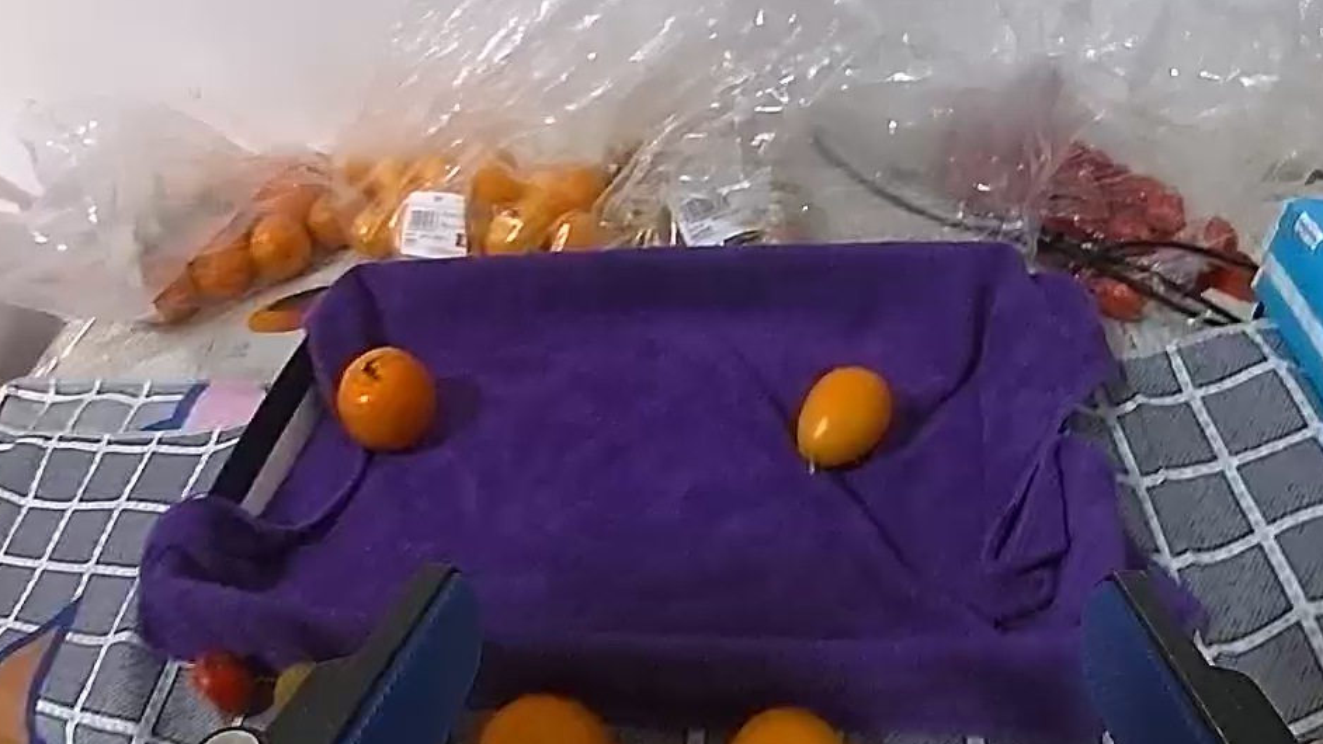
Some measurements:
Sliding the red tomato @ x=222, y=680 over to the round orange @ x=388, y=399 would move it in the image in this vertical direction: up.
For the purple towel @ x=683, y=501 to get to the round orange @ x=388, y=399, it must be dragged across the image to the left.
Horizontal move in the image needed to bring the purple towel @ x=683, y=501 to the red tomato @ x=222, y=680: left.
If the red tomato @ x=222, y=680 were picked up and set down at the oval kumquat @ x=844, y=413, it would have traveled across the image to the right.
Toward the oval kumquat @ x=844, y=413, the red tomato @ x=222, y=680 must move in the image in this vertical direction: up.
